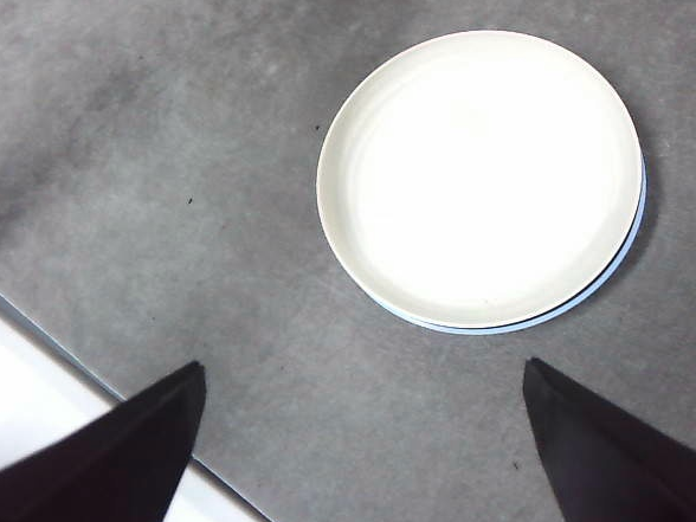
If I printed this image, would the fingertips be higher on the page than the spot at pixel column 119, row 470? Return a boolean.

True.

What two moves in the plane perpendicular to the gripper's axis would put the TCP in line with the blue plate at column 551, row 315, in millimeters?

Right by 109 millimeters, down by 78 millimeters.

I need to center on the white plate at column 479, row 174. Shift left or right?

Right.

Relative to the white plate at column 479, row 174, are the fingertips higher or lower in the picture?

Lower.

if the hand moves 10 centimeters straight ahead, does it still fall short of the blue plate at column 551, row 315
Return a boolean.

True

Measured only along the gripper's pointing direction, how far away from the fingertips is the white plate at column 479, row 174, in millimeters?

About 259 millimeters.

